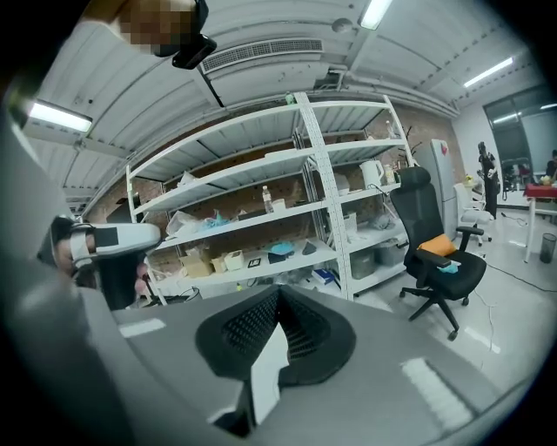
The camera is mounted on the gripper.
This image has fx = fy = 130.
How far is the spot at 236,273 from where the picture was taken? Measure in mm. 1030 millimeters
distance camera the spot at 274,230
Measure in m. 1.585 meters
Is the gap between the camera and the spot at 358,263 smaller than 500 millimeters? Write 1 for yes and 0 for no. 0
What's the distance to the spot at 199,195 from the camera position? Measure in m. 1.337 meters
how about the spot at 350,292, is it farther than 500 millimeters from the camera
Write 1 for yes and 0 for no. 1
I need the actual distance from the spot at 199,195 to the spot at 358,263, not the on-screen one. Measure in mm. 1772 millimeters
